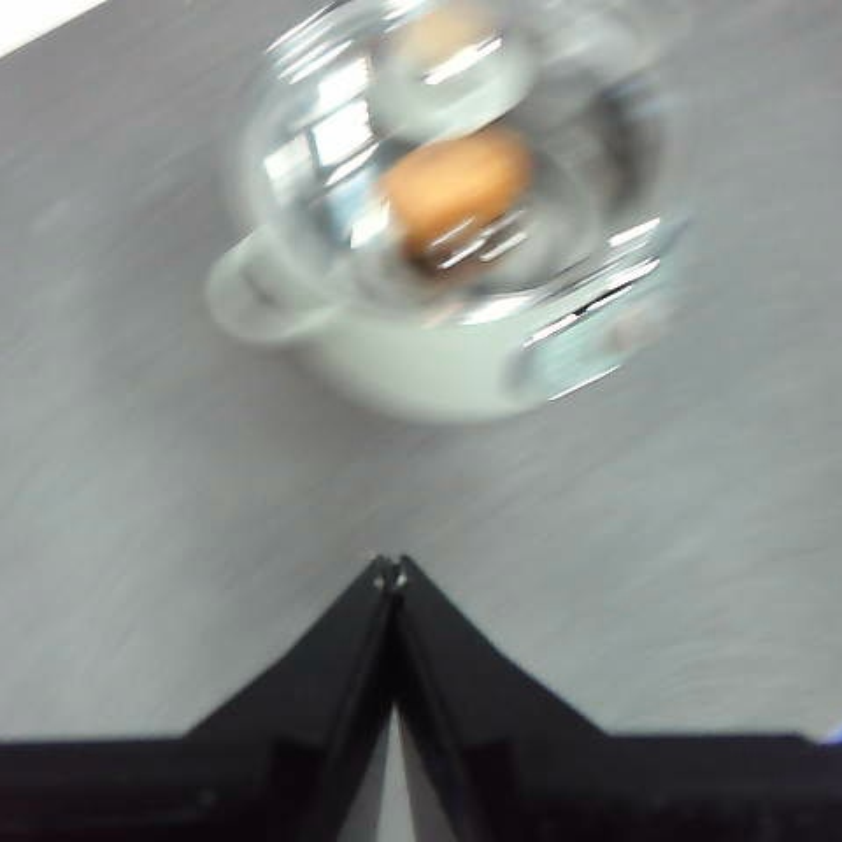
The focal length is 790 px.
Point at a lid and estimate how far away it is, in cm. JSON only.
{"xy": [446, 158], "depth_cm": 44.7}
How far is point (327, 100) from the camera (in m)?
0.477
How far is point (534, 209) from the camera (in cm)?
47.8
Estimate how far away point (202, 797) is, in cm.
5.2
